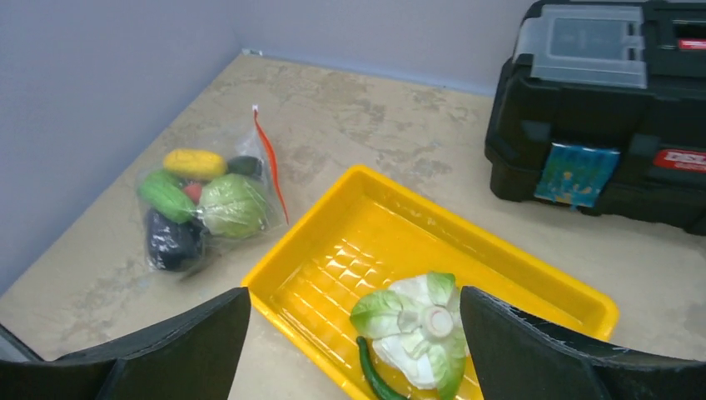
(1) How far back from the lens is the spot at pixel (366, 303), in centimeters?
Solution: 40.8
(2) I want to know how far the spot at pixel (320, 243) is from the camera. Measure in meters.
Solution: 0.543
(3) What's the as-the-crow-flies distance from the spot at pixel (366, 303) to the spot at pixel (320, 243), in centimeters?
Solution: 15.9
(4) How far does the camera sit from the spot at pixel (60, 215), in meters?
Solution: 0.664
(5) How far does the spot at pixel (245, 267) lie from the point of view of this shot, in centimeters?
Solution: 55.0
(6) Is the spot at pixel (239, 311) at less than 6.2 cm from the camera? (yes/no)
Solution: no
